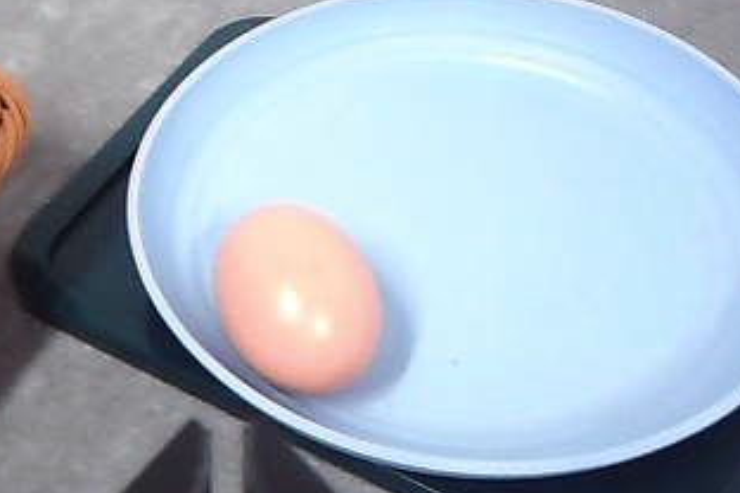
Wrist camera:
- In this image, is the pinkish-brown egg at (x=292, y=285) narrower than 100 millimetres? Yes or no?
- Yes
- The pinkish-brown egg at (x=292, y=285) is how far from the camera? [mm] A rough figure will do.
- 284 millimetres
